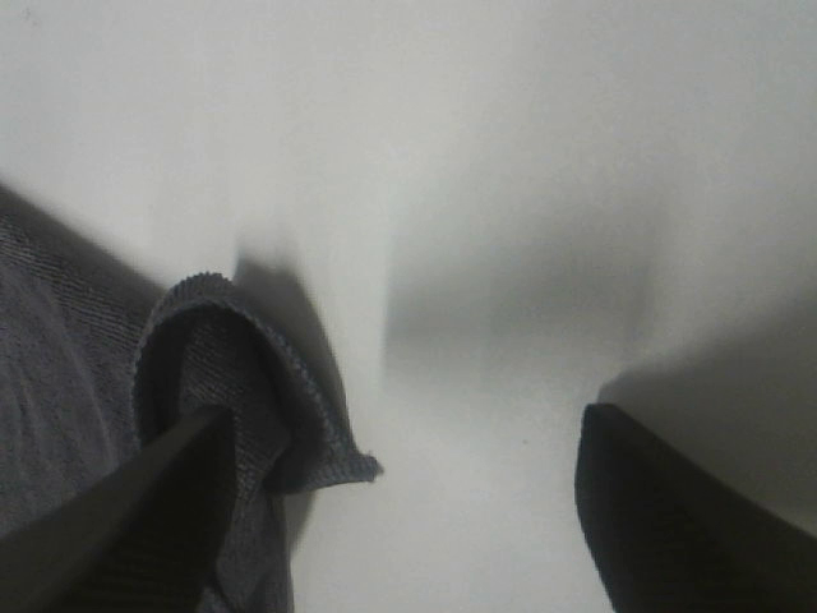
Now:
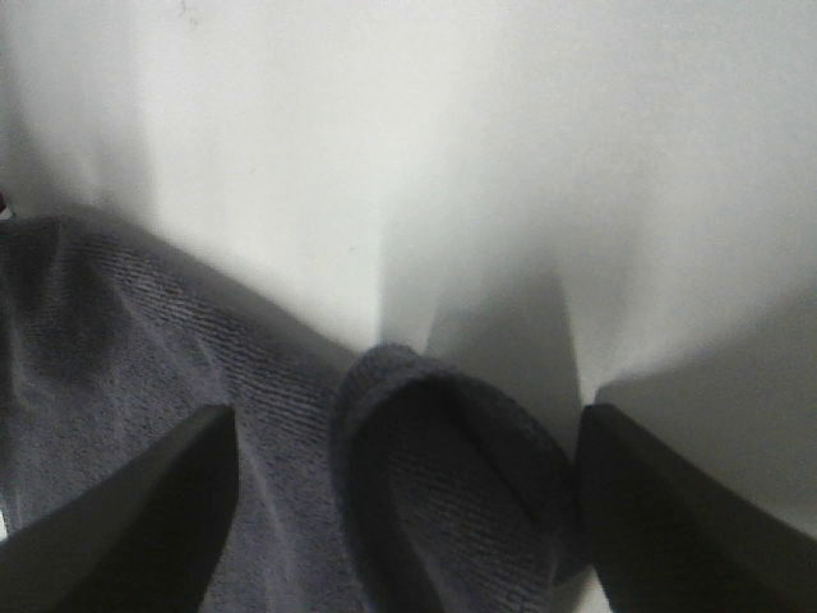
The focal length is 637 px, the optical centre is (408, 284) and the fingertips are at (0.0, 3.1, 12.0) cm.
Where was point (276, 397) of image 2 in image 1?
[94, 319]
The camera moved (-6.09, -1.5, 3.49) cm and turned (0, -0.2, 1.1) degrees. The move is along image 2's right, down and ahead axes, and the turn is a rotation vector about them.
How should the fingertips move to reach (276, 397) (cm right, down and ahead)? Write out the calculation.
In image 1: (94, 319)
Lens distortion: small
Corrected for the turn = (94, 319) rotated by (0, 0.2, -1.1) degrees = (97, 325)
Disparity in x = 97 − 276 = -179 px
Pixels from centre = 97 − 408 = -311 px
Depth = (focal length × move right − pixels from centre × move ahead) ÷ disparity = (637 × (-6.09) − (-311) × 3.49) ÷ (-179) = (-3879.33 − (-1085.39)) ÷ (-179) = -2793.94 ÷ (-179) = 15.6 cm
Right of the camera = (x − centre x) × depth ÷ focal length = (276 − 408) × 15.6 ÷ 637 = -3.2 cm
Down from the camera = (y − centre y) × depth ÷ focal length = (397 − 284) × 15.6 ÷ 637 = 2.8 cm
From the fingertips = (right, down, depth) − fingertips = (-3.2, 2.8, 15.6) − (0.0, 3.1, 12.0) = (-3.2, -0.3, 3.6) cm
If I closed now, would that point be between the fingertips? no
